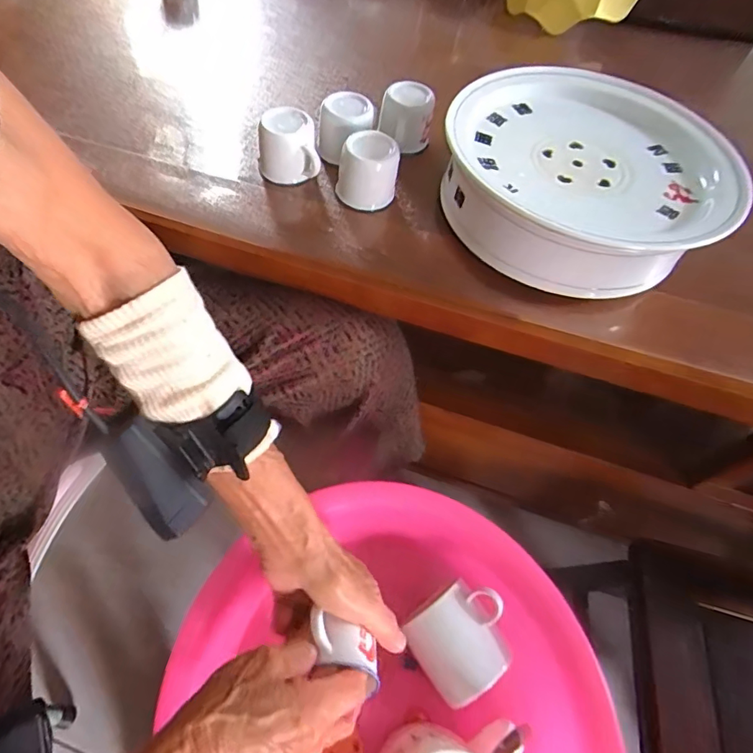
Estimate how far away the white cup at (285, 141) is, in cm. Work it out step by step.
Endpoints: (289, 106), (289, 186)
Actual span ≈ 7.5 cm
Span in pixels = 186 - 106 = 80 px
Focal length ≈ 480 px
Depth = focal length · actual span / span in pixels = 480 · 7.5 / 80 = 45.0 cm
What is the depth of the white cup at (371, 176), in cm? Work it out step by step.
Endpoints: (368, 129), (367, 213)
Actual span ≈ 7.5 cm
Span in pixels = √((368 - 367)² + (213 - 129)²) = 84 px
Depth = focal length · actual span / span in pixels = 480 · 7.5 / 84 = 42.9 cm
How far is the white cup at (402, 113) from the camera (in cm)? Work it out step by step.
Endpoints: (406, 80), (406, 155)
Actual span ≈ 7.6 cm
Span in pixels = 155 - 80 = 75 px
Depth = focal length · actual span / span in pixels = 480 · 7.6 / 75 = 48.6 cm
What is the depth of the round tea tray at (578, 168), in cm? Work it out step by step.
Endpoints: (440, 184), (752, 182)
Actual span ≈ 27.3 cm
Span in pixels = √((752 - 440)² + (184 - 182)²) = 312 px
Depth = focal length · actual span / span in pixels = 480 · 27.3 / 312 = 42.0 cm
